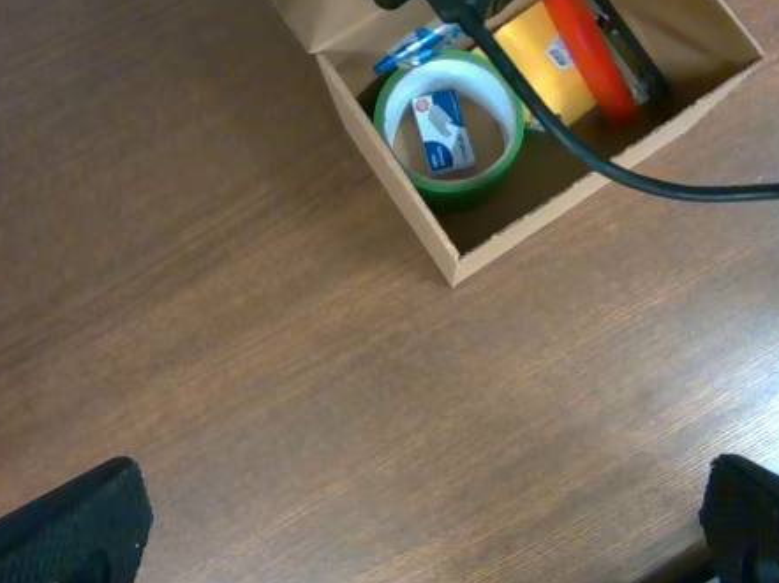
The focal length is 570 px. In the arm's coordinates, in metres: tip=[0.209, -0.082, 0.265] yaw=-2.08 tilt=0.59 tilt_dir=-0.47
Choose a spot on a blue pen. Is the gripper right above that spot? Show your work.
Blue pen: pixel (429, 41)
Spot straight below the gripper: (444, 393)
Gap right in the picture ~ -0.009 m
Gap up in the picture ~ 0.207 m
Picture right, in the arm's axes = (cos(yaw), sin(yaw)) = (cos(-2.08), sin(-2.08)) = (-0.487, -0.873)
Picture up, in the arm's axes = (-sin(yaw), cos(yaw)) = (0.873, -0.487)
Move = gap right * picture right + gap up * picture up = -0.009 * (-0.487, -0.873) + 0.207 * (0.873, -0.487) = (0.185, -0.093) m
Goal = tip + move = (0.209, -0.082) + (0.185, -0.093) = (0.394, -0.175) m
Distance to move = sqrt(0.185**2 + (-0.093)**2) = 0.207 m
Lined up (within 0.02 m)? 0.207 >= 0.02, so no
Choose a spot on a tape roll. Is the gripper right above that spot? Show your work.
Tape roll: pixel (460, 73)
Spot straight below the gripper: (444, 393)
Gap right in the picture ~ 0.010 m
Gap up in the picture ~ 0.199 m
Picture right, in the arm's axes = (cos(yaw), sin(yaw)) = (cos(-2.08), sin(-2.08)) = (-0.487, -0.873)
Picture up, in the arm's axes = (-sin(yaw), cos(yaw)) = (0.873, -0.487)
Move = gap right * picture right + gap up * picture up = 0.010 * (-0.487, -0.873) + 0.199 * (0.873, -0.487) = (0.169, -0.106) m
Goal = tip + move = (0.209, -0.082) + (0.169, -0.106) = (0.378, -0.188) m
Distance to move = sqrt(0.169**2 + (-0.106)**2) = 0.199 m
Lined up (within 0.02 m)? 0.199 >= 0.02, so no
